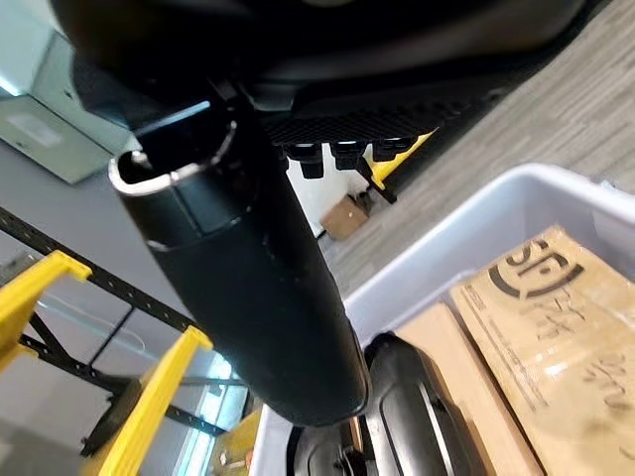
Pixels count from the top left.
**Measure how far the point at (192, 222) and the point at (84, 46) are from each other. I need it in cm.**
2.8

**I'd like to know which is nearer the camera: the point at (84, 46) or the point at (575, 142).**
point at (84, 46)

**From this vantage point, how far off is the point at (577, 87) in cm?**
110.1

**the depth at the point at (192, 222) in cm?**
5.3

